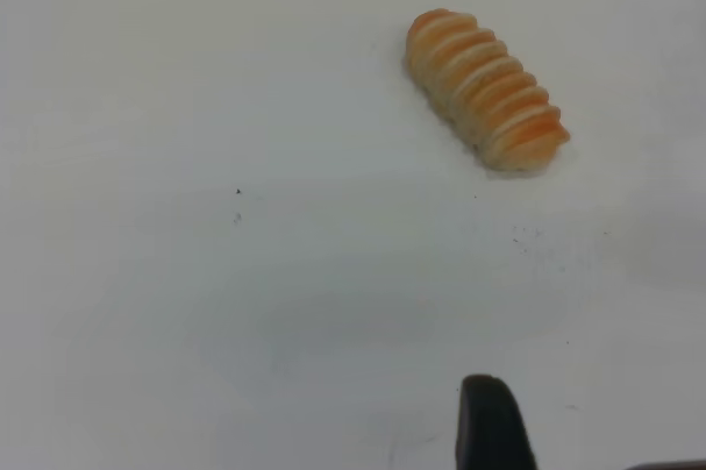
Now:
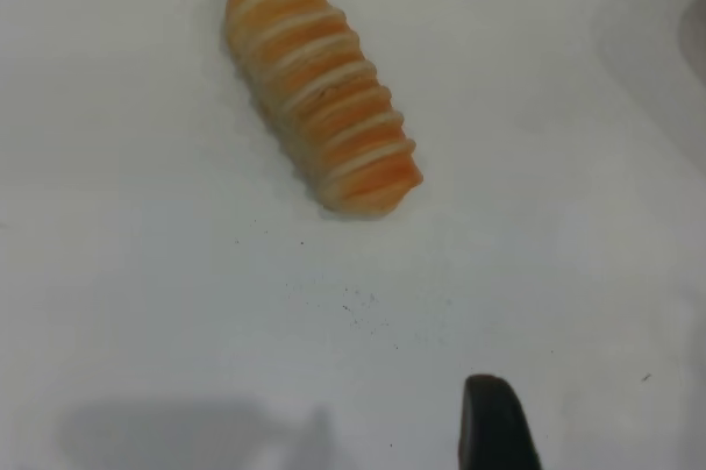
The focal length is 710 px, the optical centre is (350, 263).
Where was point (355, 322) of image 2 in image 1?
[526, 249]
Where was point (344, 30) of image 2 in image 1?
[494, 40]
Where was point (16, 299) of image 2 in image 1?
[279, 247]
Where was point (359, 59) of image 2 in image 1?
[508, 57]
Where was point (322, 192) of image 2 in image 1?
[489, 152]
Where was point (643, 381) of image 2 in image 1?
out of view
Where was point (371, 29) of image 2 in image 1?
[511, 56]
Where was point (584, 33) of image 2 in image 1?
[686, 37]
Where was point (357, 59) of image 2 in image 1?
[506, 57]
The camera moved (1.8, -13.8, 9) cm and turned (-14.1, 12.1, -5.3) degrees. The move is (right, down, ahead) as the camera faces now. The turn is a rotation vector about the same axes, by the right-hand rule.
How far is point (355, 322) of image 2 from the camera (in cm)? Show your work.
Match in image 1: (526, 249)
Lens distortion: small
With the camera's turn undone = (526, 249) rotated by (14.1, -12.1, 5.3) degrees = (384, 82)
Disparity in y = 82 - 322 = -240 px
Pixels from centre = 82 - 263 = -181 px
Depth = (focal length * move down - pixels from centre * move ahead) / disparity = (710 * (-13.8) - (-181) * 9) / (-240) = (-9798 - (-1629)) / (-240) = -8169 / (-240) = 34.0 cm
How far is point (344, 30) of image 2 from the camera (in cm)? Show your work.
Match in image 1: (494, 40)
Lens distortion: small
With the camera's turn undone = (494, 40) rotated by (14.1, -12.1, 5.3) degrees = (379, -155)
Disparity in y = -155 - 30 = -185 px
Pixels from centre = -155 - 263 = -418 px
Depth = (focal length * move down - pixels from centre * move ahead) / disparity = (710 * (-13.8) - (-418) * 9) / (-185) = (-9798 - (-3762)) / (-185) = -6036 / (-185) = 32.6 cm
